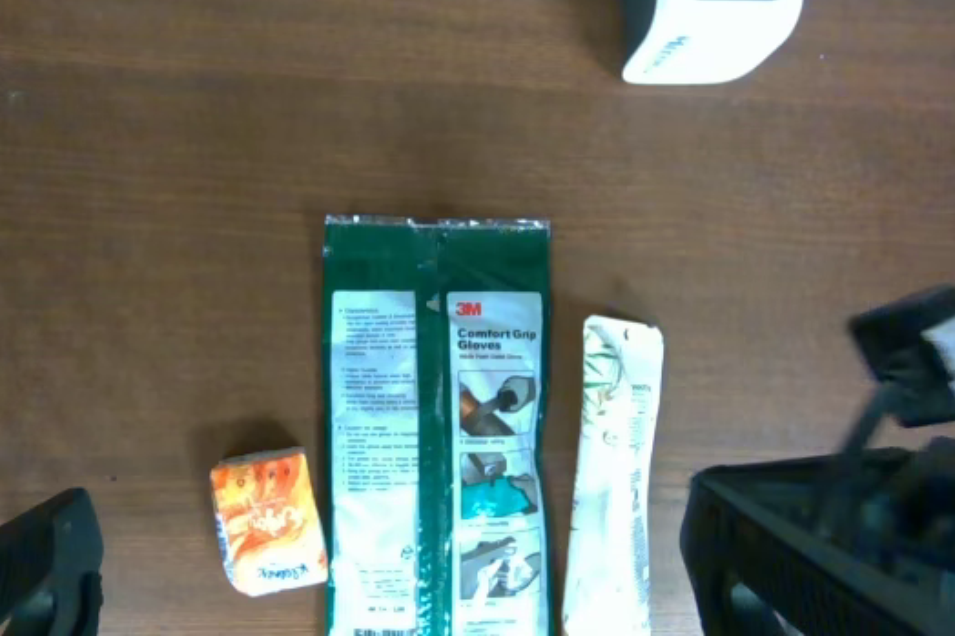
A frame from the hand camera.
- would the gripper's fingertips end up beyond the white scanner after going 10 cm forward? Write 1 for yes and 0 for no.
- 0
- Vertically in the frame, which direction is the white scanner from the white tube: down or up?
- Up.
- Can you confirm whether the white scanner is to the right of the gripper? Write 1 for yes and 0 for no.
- 1
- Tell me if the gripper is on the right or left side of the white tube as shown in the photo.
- Left.
